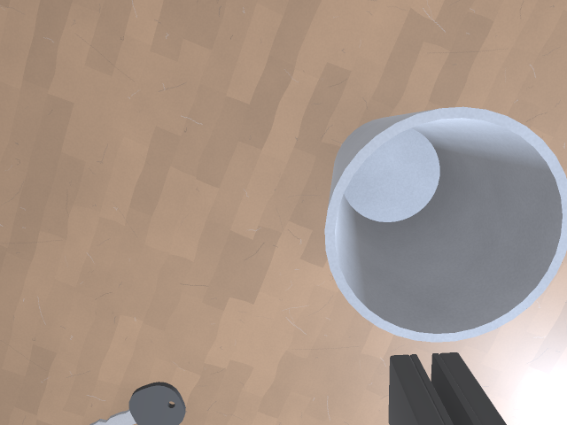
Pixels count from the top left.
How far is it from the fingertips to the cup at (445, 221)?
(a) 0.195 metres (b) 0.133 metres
(b) 0.133 metres

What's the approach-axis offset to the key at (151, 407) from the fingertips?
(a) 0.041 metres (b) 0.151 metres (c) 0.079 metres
(b) 0.151 metres

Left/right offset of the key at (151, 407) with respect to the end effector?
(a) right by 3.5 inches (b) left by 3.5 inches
(b) left by 3.5 inches

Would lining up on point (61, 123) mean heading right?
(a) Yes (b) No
(b) No

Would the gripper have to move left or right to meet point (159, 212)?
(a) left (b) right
(a) left

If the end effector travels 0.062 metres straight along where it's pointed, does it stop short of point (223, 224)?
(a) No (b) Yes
(b) Yes

